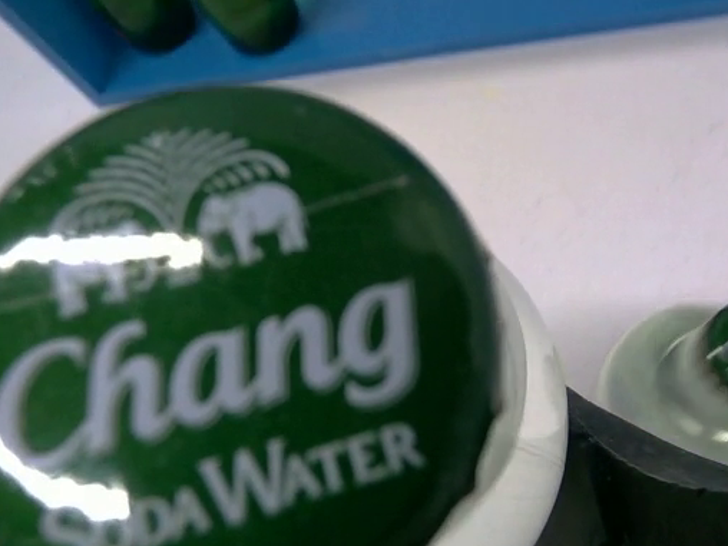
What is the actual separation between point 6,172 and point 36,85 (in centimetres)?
9.0

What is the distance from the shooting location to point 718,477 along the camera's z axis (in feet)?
0.212

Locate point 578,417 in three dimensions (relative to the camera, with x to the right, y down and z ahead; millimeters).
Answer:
(37, 25, 94)

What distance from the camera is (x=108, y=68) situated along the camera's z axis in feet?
1.567

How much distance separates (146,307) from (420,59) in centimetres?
38.2

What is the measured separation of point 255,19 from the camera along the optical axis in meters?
0.410

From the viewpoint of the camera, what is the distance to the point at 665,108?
1.110ft

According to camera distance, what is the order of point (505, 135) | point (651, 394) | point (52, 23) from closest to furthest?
point (651, 394) < point (505, 135) < point (52, 23)

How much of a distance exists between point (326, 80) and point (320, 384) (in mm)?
393

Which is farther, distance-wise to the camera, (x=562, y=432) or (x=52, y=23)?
(x=52, y=23)

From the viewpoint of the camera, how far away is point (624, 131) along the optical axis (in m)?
0.340

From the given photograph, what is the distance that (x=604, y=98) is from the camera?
1.156 feet

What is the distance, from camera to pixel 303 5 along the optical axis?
1.472 ft

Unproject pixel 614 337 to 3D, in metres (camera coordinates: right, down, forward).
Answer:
(0.135, 0.035, 0.295)

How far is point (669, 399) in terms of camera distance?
0.149 metres

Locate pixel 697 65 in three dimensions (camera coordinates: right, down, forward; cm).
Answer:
(20.8, -13.0, 34.3)

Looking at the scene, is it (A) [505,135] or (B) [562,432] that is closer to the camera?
(B) [562,432]

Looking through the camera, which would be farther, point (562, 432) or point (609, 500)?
point (562, 432)

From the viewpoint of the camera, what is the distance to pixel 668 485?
60 millimetres

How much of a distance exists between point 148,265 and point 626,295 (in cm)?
29.1

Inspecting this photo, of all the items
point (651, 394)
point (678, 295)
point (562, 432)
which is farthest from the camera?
point (678, 295)

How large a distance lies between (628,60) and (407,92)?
146 mm

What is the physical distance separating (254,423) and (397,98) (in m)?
0.366
